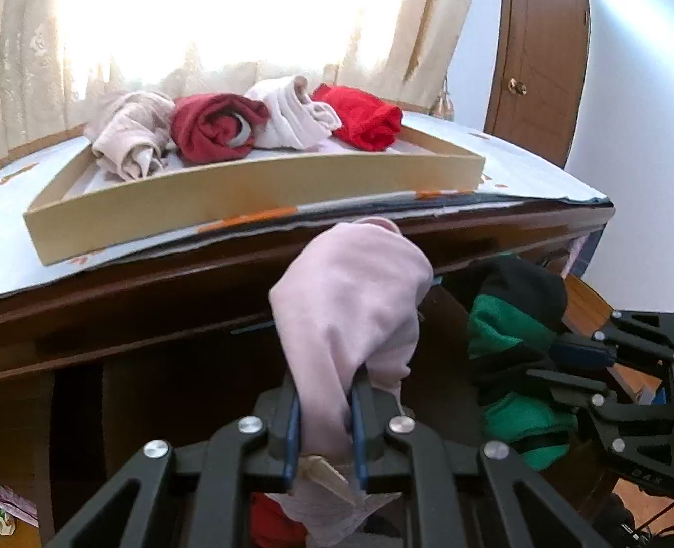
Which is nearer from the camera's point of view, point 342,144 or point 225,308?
point 225,308

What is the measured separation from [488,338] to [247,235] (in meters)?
0.130

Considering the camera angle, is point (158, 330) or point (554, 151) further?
point (554, 151)

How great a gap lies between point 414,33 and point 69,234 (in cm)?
81.6

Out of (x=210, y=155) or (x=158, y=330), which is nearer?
(x=158, y=330)

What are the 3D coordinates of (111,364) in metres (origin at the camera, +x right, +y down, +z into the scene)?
(-0.213, 0.083, 0.227)

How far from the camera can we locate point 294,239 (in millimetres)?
146

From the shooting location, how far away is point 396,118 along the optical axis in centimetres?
25.8

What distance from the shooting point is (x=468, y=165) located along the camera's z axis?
0.203 m

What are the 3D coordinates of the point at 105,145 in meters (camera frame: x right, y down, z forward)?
(-0.155, -0.089, 0.153)

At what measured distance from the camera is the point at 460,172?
0.664 ft

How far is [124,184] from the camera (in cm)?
10.8

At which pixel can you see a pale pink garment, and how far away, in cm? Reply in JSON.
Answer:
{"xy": [351, 306], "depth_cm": 10.9}

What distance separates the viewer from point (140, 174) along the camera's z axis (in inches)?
6.90

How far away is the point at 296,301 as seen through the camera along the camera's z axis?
106mm

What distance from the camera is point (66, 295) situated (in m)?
0.097

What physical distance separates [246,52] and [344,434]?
0.672 meters

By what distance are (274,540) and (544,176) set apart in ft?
1.620
